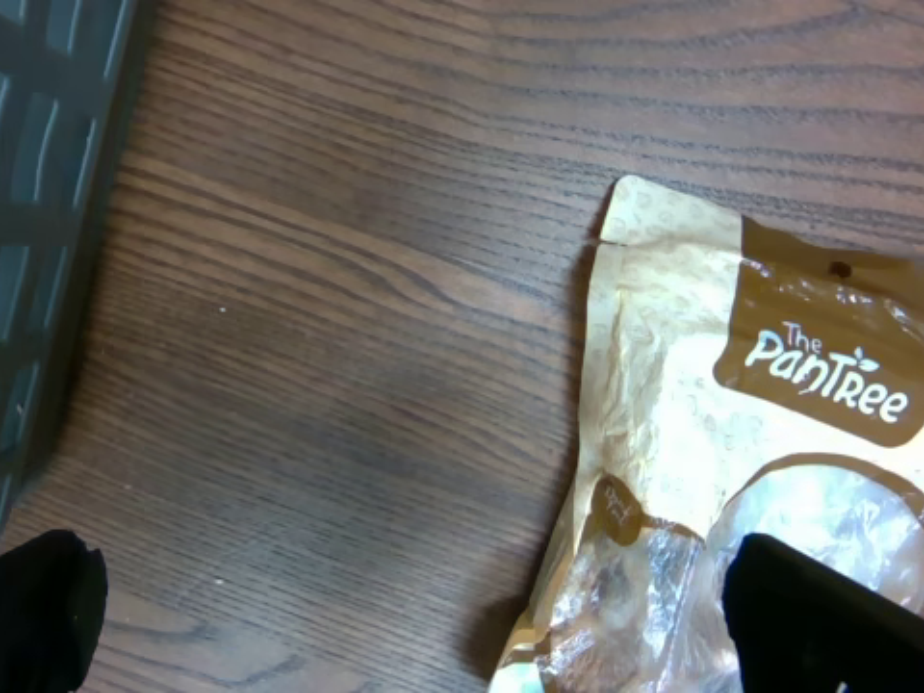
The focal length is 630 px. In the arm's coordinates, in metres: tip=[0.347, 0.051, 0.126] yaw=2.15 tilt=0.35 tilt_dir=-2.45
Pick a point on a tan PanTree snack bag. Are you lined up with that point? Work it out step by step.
Tan PanTree snack bag: pixel (795, 364)
Spot straight below the gripper: (405, 403)
Error right in the image: about 0.122 m
Error up in the image: about 0.020 m
Image right, in the arm's axes = (cos(yaw), sin(yaw)) = (cos(2.15), sin(2.15)) = (-0.547, 0.837)
Image up, in the arm's axes = (-sin(yaw), cos(yaw)) = (-0.837, -0.547)
Move = error right * image right + error up * image up = 0.122 * (-0.547, 0.837) + 0.020 * (-0.837, -0.547) = (-0.083, 0.091) m
Goal = tip + move = (0.347, 0.051) + (-0.083, 0.091) = (0.264, 0.142) m
Length of the move = sqrt((-0.083)^2 + 0.091^2) = 0.123 m
Lined up (within 0.02 m)? 0.123 >= 0.02, so no
